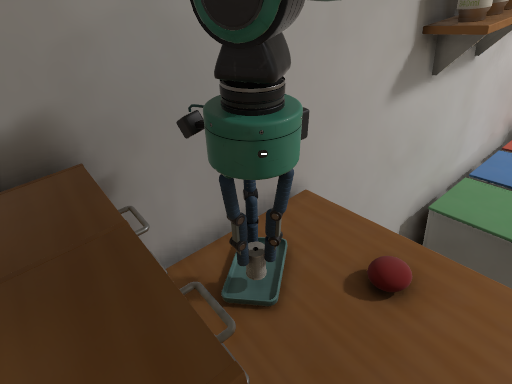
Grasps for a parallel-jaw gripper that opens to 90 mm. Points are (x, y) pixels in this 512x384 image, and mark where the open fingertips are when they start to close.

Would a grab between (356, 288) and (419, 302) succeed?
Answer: No

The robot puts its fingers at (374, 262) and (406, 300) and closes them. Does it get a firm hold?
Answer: Yes

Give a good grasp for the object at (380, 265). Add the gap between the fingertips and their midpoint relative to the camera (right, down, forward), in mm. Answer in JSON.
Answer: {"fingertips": [[359, 274], [419, 287]], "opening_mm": 76, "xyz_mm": [179, 120, 441]}

